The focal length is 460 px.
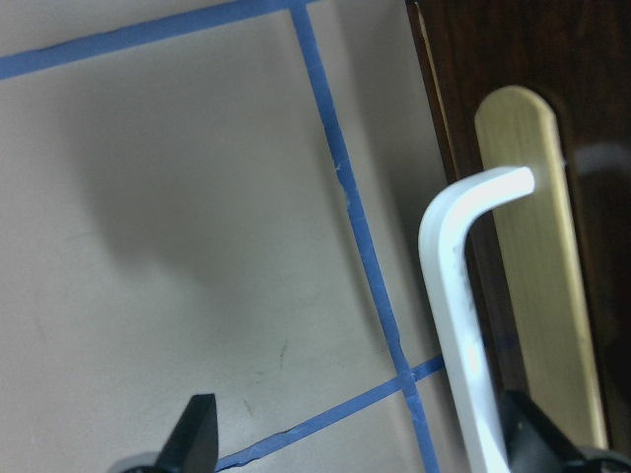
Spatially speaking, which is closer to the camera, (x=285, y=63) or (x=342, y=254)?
(x=285, y=63)

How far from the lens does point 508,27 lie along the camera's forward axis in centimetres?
18.7

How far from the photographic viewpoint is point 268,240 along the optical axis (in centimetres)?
27.5

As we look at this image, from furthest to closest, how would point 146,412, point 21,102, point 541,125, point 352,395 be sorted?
point 352,395 → point 146,412 → point 21,102 → point 541,125

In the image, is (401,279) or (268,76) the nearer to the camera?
(268,76)

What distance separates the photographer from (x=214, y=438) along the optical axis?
0.453ft

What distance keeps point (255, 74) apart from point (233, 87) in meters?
0.014

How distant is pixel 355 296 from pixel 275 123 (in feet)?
0.392

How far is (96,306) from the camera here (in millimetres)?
255

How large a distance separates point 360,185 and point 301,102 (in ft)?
0.200

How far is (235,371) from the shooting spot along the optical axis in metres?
0.286

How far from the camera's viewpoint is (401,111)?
283 millimetres

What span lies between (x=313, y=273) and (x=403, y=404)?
0.122 meters

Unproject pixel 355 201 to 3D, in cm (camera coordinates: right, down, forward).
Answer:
(2.0, -2.1, 28.6)

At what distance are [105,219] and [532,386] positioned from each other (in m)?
0.241

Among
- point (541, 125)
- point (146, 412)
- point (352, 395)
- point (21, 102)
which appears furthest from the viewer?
point (352, 395)

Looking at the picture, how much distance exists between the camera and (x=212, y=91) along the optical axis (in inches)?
9.82

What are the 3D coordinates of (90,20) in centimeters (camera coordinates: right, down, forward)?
(-11.5, -10.6, 22.7)

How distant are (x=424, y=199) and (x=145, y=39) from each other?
186 millimetres

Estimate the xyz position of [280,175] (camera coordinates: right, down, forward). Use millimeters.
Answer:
(-25, -35, 269)

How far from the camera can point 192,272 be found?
26.6 cm

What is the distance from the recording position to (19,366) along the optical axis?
250mm

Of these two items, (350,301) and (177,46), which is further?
(350,301)
